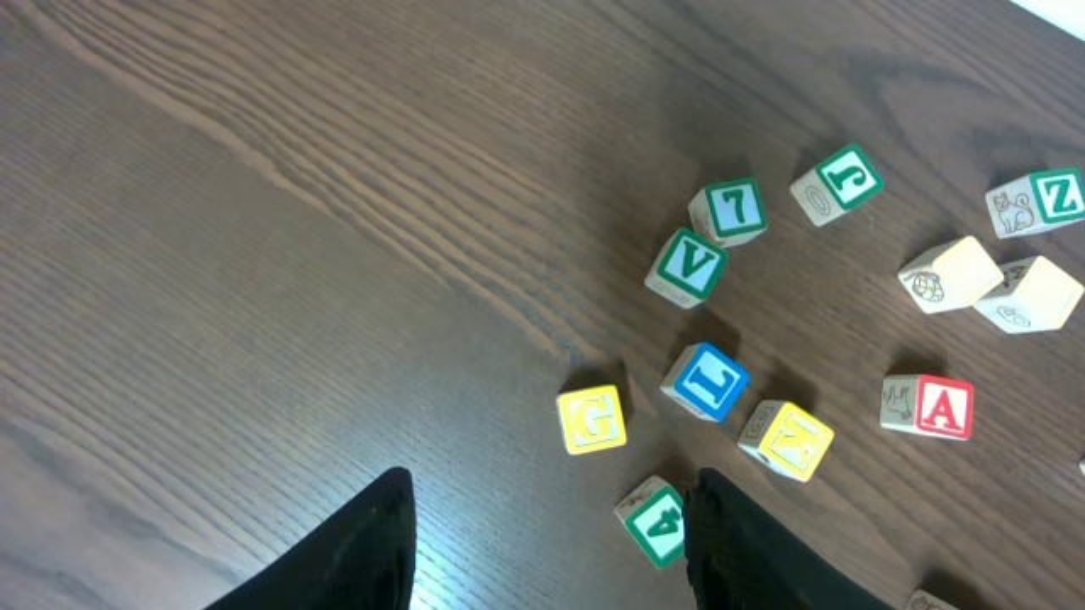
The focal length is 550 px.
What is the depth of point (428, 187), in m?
0.321
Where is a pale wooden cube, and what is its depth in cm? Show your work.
Position in the image: (955, 273)
Edges: (930, 249), (971, 304)
Size in pixels = √((971 − 930)² + (304 − 249)²) = 69 px
Real size ≈ 3.5 cm
Distance from the camera = focal length × real size ÷ size in pixels = 550 × 3.5 ÷ 69 = 27.9 cm
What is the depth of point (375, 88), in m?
0.329
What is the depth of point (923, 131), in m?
0.338
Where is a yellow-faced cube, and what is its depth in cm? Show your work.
Position in the image: (589, 407)
Edges: (585, 390), (597, 450)
Size in pixels = √((597 − 585)² + (450 − 390)²) = 61 px
Real size ≈ 3.0 cm
Distance from the camera = focal length × real size ÷ size in pixels = 550 × 3.0 ÷ 61 = 27.0 cm
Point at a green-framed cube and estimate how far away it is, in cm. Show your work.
Position in the image: (729, 214)
Edges: (694, 224), (762, 203)
Size in pixels = √((762 − 694)² + (224 − 203)²) = 71 px
Real size ≈ 3.7 cm
Distance from the camera = focal length × real size ÷ size in pixels = 550 × 3.7 ÷ 71 = 28.7 cm
